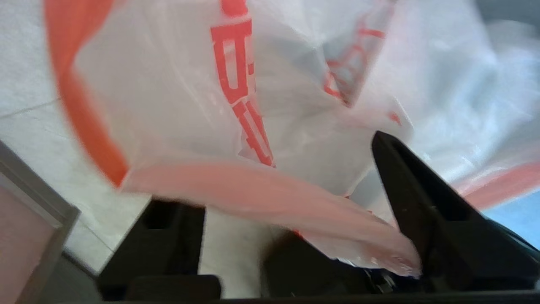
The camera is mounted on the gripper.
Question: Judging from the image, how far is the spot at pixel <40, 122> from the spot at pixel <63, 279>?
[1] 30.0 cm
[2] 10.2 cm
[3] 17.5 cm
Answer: 1

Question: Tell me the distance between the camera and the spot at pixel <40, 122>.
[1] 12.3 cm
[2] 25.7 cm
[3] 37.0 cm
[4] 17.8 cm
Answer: 3

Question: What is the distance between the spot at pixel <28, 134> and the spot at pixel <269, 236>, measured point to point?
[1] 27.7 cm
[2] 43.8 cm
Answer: 2

